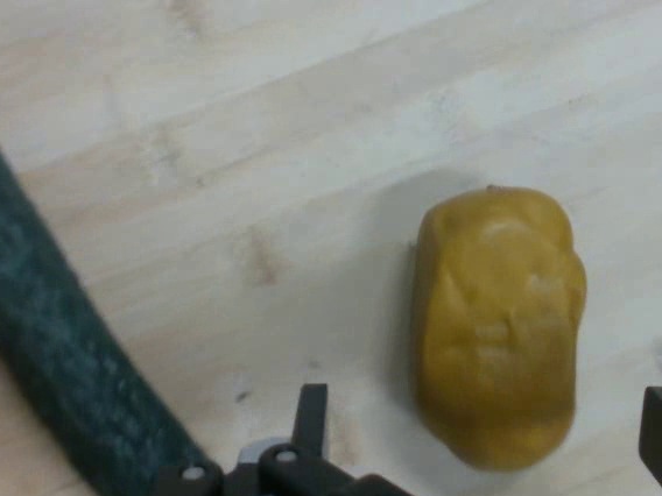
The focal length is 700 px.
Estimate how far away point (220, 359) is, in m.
0.257
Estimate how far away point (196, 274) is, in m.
0.259
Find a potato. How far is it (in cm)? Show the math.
Pixel: (498, 324)
Edge pixels: (488, 470), (507, 187)
Apparent size = sqrt((507 - 488)**2 + (470 - 187)**2) = 284 px
Real size ~ 9.3 cm
Distance = focal length * real size / apparent size = 700 * 9.3 / 284 = 22.9 cm
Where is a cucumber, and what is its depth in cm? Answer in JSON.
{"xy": [72, 374], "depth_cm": 22.7}
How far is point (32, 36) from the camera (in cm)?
26.4
